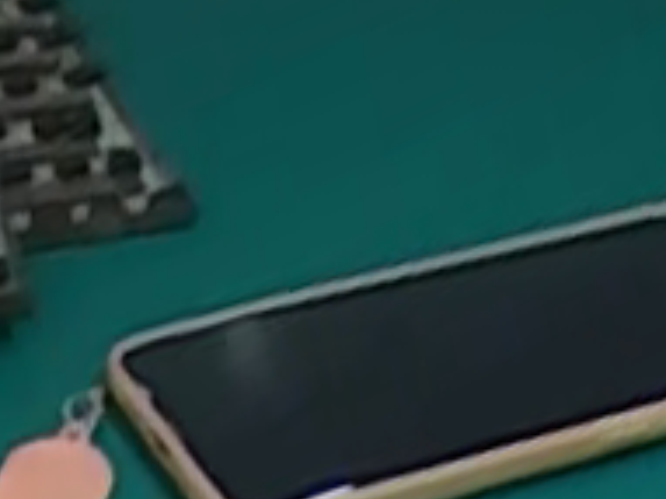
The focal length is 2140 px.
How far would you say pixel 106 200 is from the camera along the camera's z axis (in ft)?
1.846

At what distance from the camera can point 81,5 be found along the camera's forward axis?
0.647 meters

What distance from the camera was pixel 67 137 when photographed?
58.7cm

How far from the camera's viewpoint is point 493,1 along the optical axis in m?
0.701

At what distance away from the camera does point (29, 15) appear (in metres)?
0.655

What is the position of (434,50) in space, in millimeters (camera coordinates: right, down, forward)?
(31, -62, 671)

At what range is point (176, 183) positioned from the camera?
568 mm

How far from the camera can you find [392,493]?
0.449 m

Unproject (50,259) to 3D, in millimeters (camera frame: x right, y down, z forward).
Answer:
(-70, 3, 529)

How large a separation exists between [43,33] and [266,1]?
7.6 centimetres

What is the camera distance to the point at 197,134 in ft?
1.966

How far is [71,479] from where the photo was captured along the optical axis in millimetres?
453

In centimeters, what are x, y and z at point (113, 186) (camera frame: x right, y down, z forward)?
(-5.9, -1.7, 56.9)
